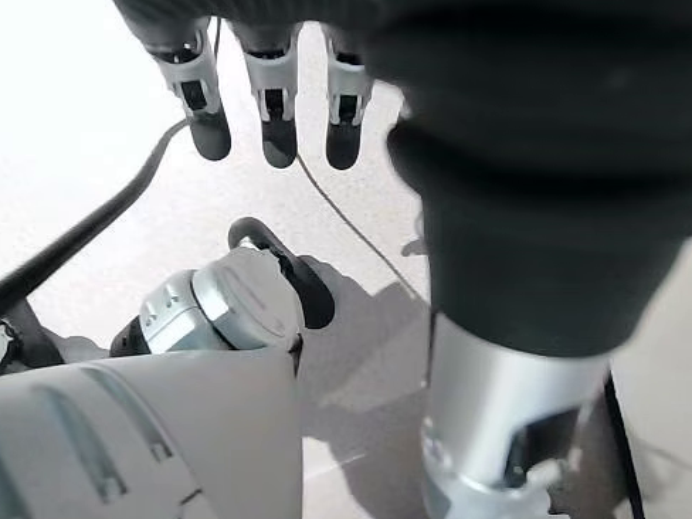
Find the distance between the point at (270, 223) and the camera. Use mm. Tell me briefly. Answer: 626 millimetres or so.
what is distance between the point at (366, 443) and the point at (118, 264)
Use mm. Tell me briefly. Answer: Approximately 461 millimetres.
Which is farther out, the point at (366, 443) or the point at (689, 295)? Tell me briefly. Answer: The point at (366, 443) is further away.
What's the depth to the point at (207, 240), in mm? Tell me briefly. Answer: The camera is 619 millimetres from the point at (207, 240).
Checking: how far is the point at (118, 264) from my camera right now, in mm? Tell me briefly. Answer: 609 millimetres, roughly.
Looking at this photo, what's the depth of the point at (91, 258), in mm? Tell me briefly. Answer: Somewhere near 604 millimetres.
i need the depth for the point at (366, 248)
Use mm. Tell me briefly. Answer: 641 millimetres or so.
